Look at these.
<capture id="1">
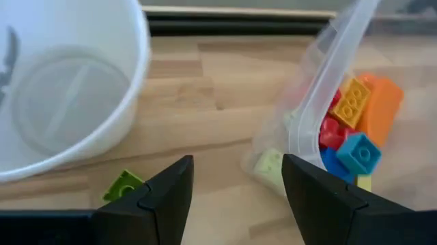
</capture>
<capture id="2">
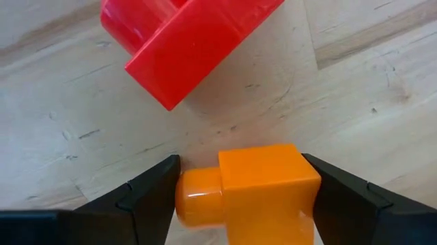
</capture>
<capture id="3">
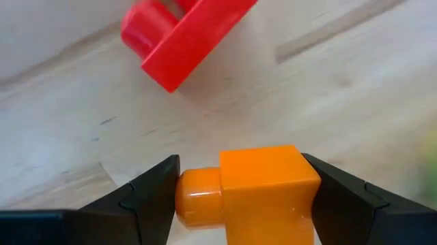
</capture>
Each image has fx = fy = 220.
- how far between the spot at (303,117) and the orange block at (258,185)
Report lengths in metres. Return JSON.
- {"answer_m": 0.094}
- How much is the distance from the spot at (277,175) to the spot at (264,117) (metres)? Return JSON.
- {"answer_m": 0.070}
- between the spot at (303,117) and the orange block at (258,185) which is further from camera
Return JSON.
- {"answer": "spot at (303,117)"}
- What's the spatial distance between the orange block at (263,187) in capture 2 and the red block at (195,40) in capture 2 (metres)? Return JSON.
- {"answer_m": 0.056}
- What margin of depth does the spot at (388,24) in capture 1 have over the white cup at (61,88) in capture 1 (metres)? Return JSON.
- {"answer_m": 0.143}
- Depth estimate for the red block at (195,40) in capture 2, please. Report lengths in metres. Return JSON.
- {"answer_m": 0.063}
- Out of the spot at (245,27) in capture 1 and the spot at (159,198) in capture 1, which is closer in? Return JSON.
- {"answer": "spot at (159,198) in capture 1"}
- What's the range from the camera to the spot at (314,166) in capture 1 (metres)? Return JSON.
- {"answer_m": 0.090}
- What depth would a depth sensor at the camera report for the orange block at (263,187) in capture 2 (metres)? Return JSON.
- {"answer_m": 0.082}
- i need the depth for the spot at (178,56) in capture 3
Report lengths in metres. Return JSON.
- {"answer_m": 0.100}
